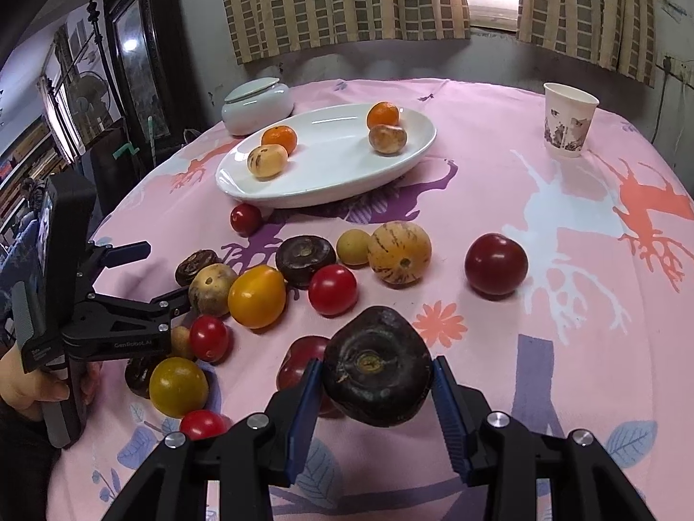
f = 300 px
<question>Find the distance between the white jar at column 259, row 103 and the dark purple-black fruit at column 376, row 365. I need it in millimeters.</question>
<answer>Roughly 496 mm</answer>
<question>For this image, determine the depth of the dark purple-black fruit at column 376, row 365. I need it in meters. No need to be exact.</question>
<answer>Roughly 0.11 m</answer>
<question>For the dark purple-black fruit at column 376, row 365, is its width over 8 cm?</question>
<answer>No</answer>
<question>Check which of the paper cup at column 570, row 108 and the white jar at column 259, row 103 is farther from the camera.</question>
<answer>The white jar</answer>
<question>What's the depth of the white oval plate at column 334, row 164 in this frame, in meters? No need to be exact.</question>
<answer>Roughly 0.30 m</answer>
